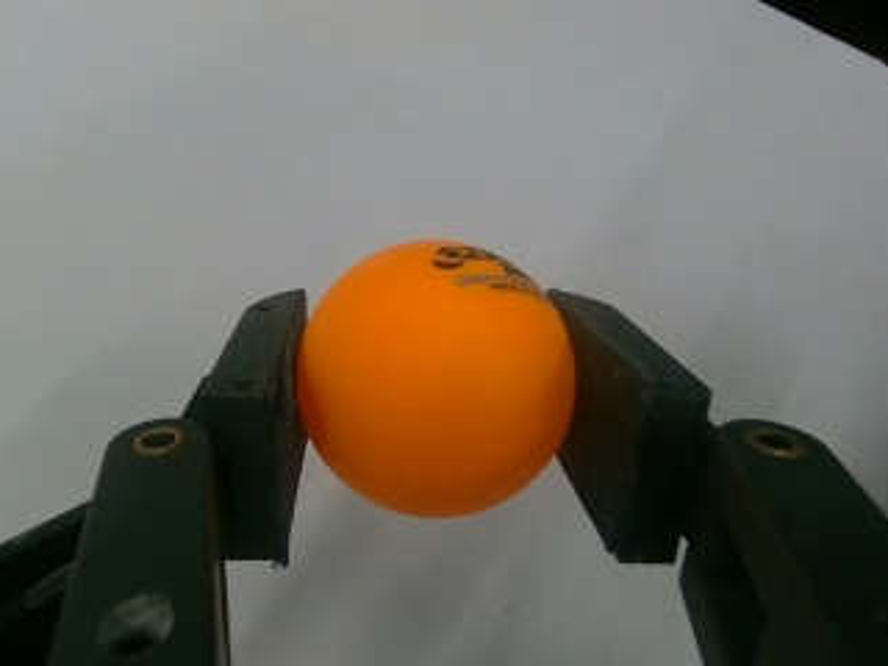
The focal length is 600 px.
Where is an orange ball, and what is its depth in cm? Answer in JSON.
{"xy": [434, 353], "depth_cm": 7.8}
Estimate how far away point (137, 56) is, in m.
0.198
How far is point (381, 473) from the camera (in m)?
0.083
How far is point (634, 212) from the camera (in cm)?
19.8
